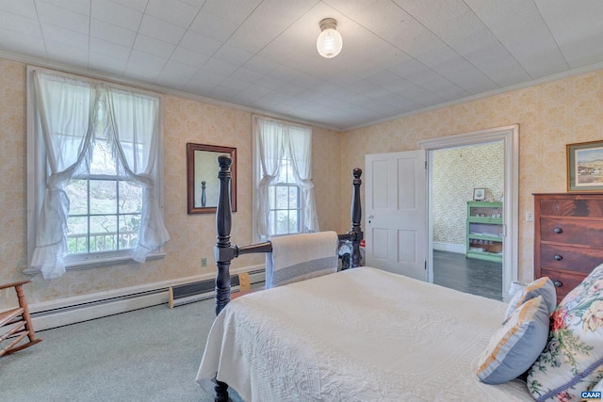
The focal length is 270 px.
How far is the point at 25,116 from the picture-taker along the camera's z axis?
2500 millimetres

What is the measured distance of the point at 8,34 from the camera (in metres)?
2.11

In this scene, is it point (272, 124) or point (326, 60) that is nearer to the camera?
point (326, 60)

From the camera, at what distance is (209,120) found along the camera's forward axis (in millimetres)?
3570

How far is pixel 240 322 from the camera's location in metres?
1.39

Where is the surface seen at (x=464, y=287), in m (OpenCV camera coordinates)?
(2.37, 1.26, 3.95)

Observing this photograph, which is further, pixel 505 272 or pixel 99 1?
pixel 505 272

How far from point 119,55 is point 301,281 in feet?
8.26

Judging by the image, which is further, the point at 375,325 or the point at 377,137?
the point at 377,137

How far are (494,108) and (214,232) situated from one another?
3.78 metres

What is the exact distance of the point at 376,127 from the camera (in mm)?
4520

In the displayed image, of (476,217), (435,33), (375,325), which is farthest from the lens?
(476,217)

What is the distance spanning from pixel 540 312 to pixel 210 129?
3.58 metres

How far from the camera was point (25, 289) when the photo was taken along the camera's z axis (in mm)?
2525

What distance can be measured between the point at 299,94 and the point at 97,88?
2.13 m

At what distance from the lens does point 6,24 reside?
1.97m

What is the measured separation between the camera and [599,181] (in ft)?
8.37

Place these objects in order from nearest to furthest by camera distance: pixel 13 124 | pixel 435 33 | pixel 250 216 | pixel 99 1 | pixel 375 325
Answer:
pixel 375 325
pixel 99 1
pixel 435 33
pixel 13 124
pixel 250 216

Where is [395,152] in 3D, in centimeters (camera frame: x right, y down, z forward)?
(145, -76, 422)

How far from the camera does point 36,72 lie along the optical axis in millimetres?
2492

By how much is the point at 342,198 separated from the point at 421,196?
161 cm

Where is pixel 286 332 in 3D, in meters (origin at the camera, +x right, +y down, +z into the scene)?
(-0.06, 0.58, 1.19)

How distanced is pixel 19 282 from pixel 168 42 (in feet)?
7.47
